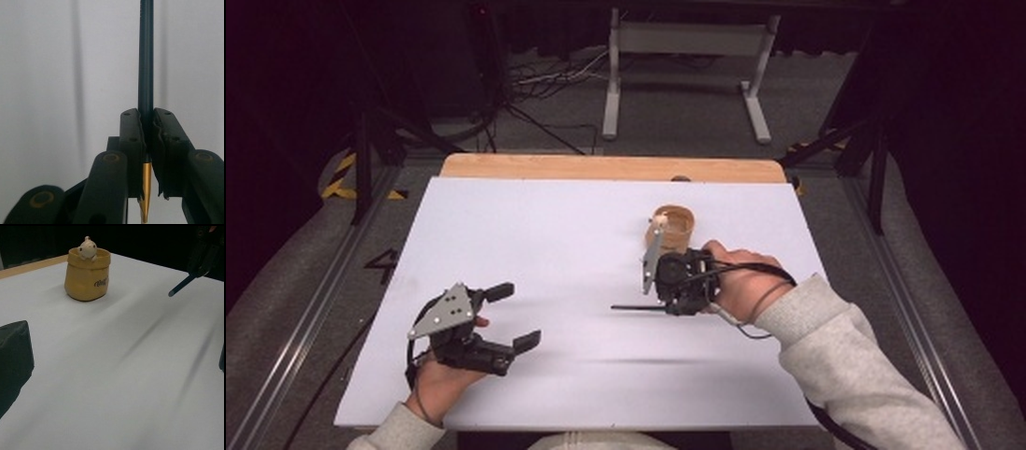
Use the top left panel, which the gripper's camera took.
What's the z-distance of the dark pencil at (146, 70) from the camera?
A. 8.9 centimetres B. 17.1 centimetres
A
Would the surface at (148, 29) be farther from the viewpoint than the surface at (55, 57)?
A. Yes B. No
B
How far is the surface at (128, 38) from the dark pencil at (146, 70)?
A. 18.6 centimetres B. 11.0 centimetres
B
Looking at this photo, what's the depth of the surface at (128, 38)?
A. 18.7 centimetres B. 30.5 centimetres C. 7.0 centimetres D. 11.5 centimetres
A
Would you say the surface at (186, 207) is behind the surface at (47, 47), depth-wise, from the camera's view?
A. Yes B. No
B
